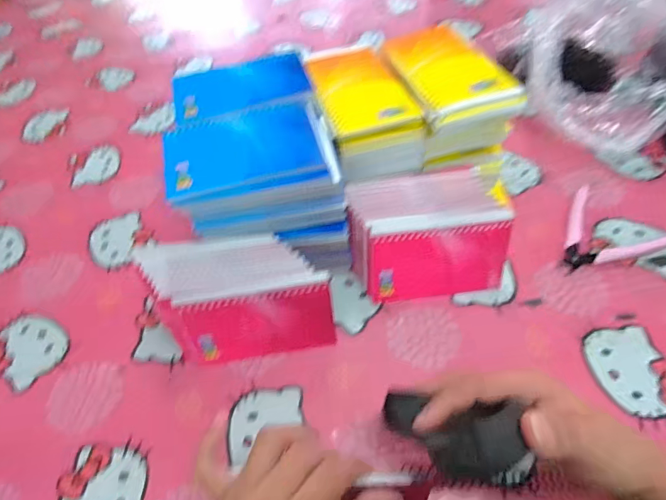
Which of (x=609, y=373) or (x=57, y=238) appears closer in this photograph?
(x=609, y=373)

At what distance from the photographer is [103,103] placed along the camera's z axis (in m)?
0.624

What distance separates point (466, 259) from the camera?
37.5cm

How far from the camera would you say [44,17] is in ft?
2.827

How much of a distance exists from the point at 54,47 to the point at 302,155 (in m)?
0.758

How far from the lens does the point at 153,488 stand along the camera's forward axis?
0.973ft

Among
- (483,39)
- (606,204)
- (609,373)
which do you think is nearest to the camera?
(609,373)

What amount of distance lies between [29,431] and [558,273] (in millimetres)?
519

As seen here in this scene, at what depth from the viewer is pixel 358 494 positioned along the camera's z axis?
0.743ft

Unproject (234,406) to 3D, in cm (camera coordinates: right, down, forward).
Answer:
(-8.7, 13.8, 33.0)

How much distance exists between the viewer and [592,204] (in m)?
0.451

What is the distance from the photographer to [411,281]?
0.382 meters

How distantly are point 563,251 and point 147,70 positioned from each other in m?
0.716

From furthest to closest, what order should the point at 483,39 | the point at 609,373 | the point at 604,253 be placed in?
the point at 483,39, the point at 604,253, the point at 609,373

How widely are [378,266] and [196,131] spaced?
0.204 metres

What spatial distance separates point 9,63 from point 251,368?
80.0 centimetres

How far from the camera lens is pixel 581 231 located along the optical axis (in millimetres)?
427

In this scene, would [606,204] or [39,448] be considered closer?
[39,448]

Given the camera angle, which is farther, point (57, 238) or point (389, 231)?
point (57, 238)

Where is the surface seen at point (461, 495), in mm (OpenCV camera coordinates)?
(98, 189, 295)

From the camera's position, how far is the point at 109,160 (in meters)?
0.537

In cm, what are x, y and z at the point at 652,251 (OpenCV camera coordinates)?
(33.0, 0.2, 41.3)

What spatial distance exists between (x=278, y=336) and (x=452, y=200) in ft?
0.679
